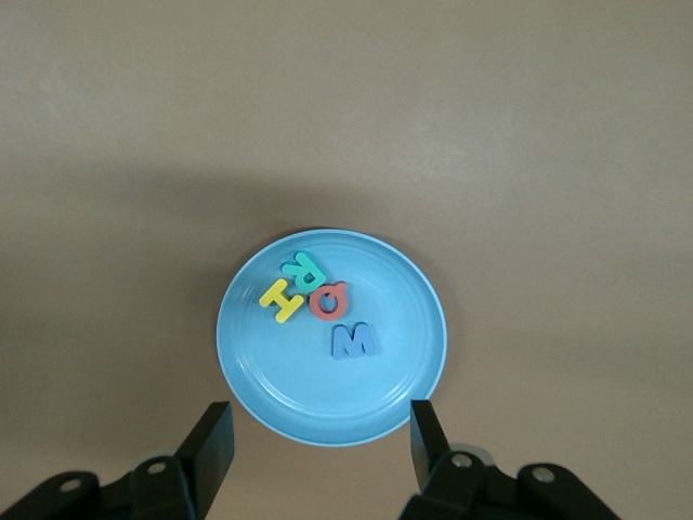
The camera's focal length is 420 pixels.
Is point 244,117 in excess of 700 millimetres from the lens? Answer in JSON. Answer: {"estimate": false}
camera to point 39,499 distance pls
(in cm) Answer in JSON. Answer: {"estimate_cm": 9.7}
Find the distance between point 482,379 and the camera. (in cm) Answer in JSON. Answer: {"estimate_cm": 38.6}
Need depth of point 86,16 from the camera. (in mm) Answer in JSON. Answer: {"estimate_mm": 337}
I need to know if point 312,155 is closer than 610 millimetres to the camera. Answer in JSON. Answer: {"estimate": true}
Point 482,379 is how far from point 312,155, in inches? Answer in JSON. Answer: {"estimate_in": 10.0}
